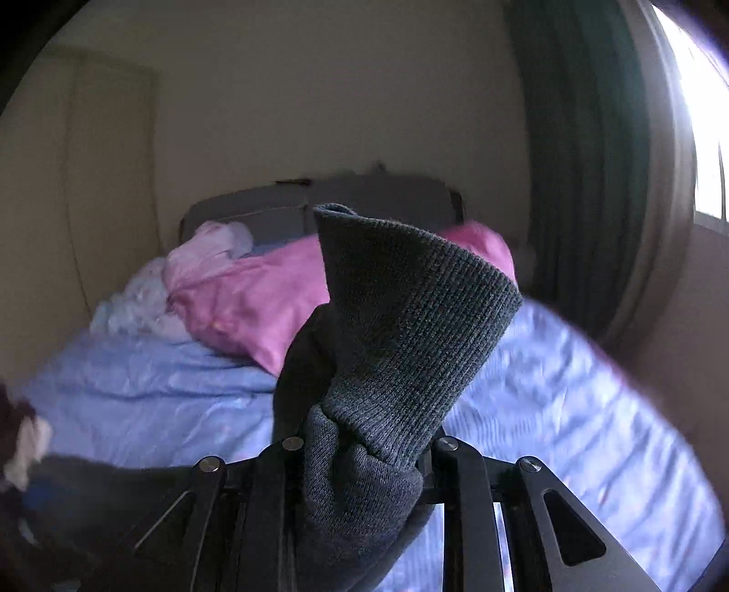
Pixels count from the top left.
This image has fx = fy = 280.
What's the length of the vector from the surface at 471,157 to the surface at 248,322? Answer in feet. Answer: 6.0 ft
Which is closest to the camera between the surface at 411,143 and the surface at 248,322? Answer: the surface at 248,322
Depth reading at the surface at 428,173? Answer in feet. Answer: 5.5 ft
Compare the depth of the surface at 206,252 and the surface at 343,183. Which is farther? Answer: the surface at 343,183
